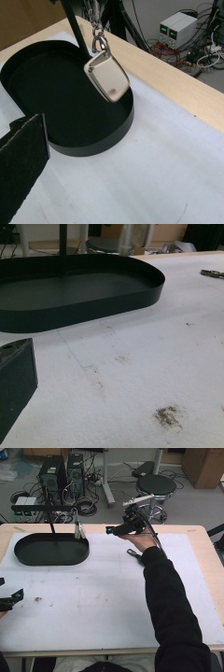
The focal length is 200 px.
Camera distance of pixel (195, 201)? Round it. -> 9 inches.
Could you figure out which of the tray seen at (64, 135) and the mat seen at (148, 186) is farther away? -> The tray.
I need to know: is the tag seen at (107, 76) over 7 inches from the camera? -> Yes.
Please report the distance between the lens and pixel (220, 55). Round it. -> 50 inches.
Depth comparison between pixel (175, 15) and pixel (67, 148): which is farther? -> Pixel (175, 15).
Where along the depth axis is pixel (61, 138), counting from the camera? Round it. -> 12 inches.
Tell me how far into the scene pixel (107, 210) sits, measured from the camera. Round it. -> 9 inches.
